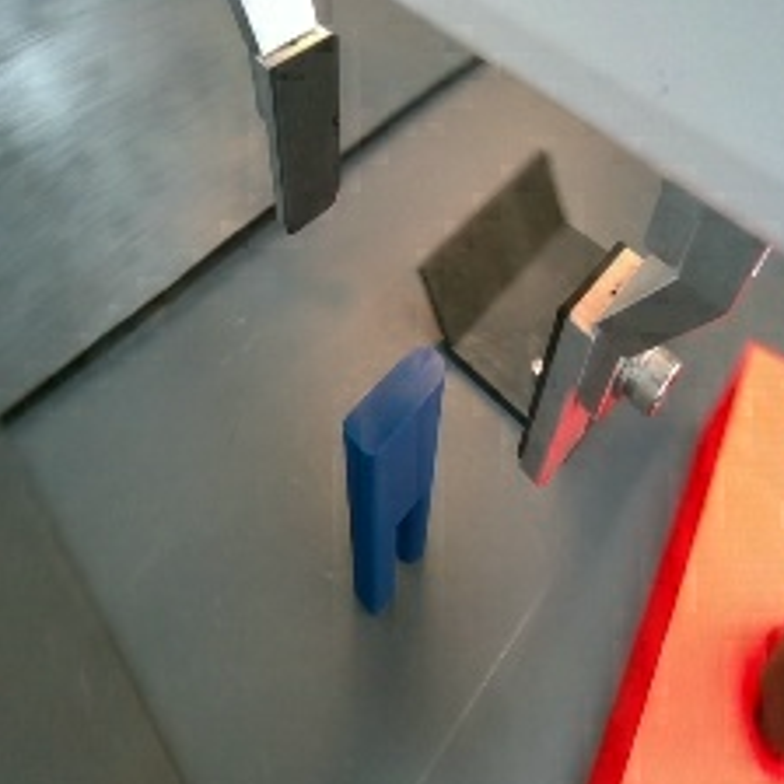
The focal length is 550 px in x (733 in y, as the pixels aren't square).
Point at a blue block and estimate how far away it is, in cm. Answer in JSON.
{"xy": [393, 432], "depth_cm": 17.5}
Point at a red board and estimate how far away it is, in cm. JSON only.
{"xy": [684, 771], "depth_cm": 17.5}
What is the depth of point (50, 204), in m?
0.304
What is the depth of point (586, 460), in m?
0.288
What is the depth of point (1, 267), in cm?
29.3
